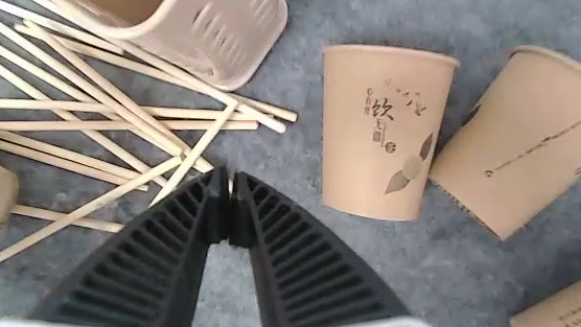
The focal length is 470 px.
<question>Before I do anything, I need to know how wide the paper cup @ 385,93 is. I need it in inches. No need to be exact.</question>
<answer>2 in or so.</answer>
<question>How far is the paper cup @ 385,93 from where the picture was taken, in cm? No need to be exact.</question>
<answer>24 cm, roughly.</answer>
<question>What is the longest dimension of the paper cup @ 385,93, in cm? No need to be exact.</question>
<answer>About 9 cm, I think.</answer>
